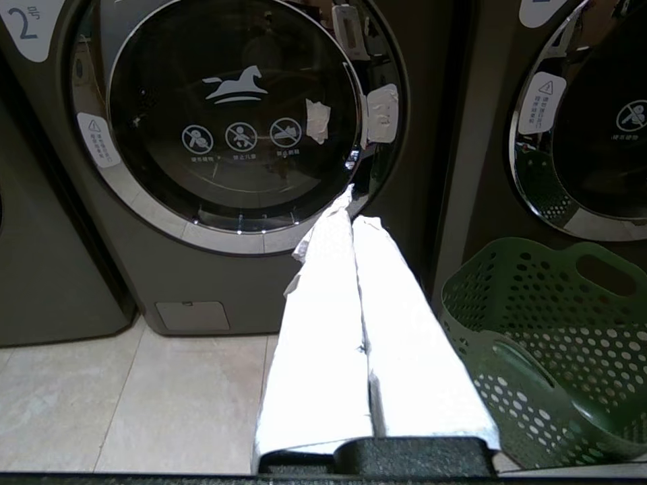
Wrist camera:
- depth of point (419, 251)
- approximately 0.984m
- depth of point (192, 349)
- approximately 1.108m
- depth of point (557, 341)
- approximately 0.938m
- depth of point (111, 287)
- approximately 1.049m
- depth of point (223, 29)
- approximately 0.633m
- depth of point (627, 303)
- approximately 0.783m
